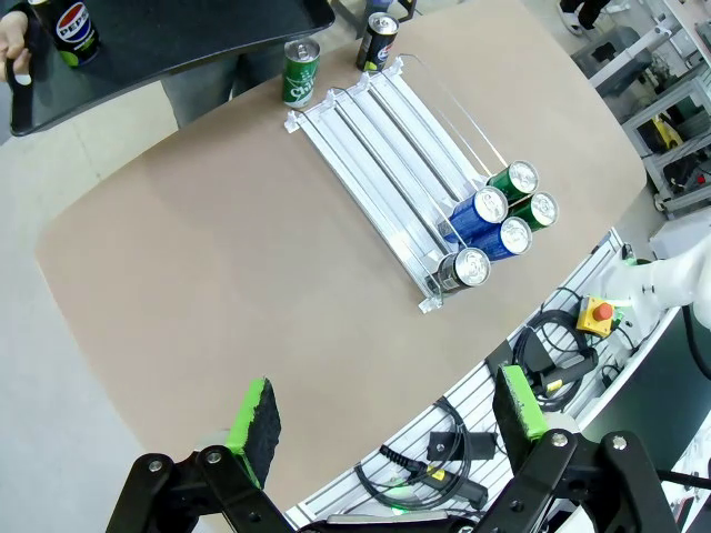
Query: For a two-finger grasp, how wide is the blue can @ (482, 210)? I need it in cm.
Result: approx. 5.0 centimeters
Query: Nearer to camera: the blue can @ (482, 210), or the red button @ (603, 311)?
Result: the blue can
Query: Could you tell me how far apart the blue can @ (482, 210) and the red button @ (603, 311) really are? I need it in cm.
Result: approx. 47.5 centimeters
